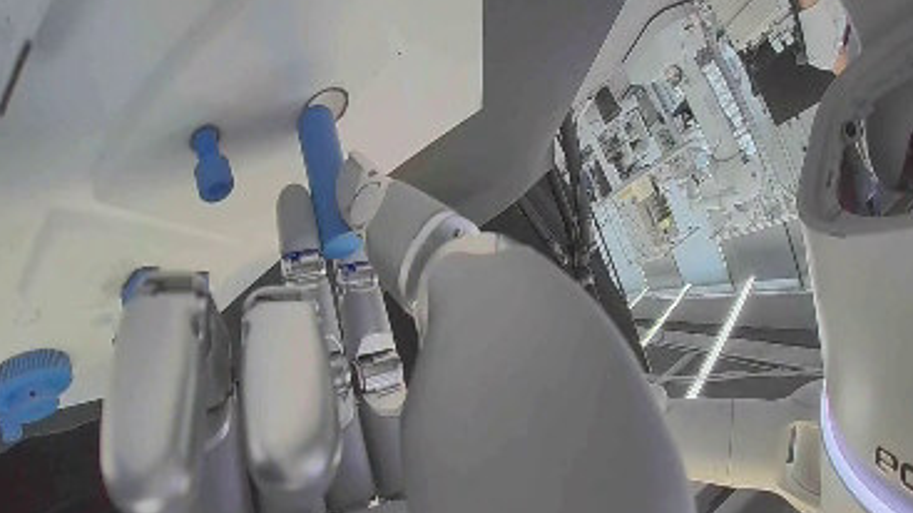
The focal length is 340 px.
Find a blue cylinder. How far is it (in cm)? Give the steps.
Pixel: (317, 125)
Opposite edges: (312, 103), (343, 257)
Size in pixels = √((343 − 312)² + (257 − 103)²) = 157 px
Real size ≈ 5.5 cm
Depth = focal length × real size / size in pixels = 340 × 5.5 / 157 = 11.9 cm
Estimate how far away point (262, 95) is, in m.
0.104
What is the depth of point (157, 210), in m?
0.111
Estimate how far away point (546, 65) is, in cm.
22.7
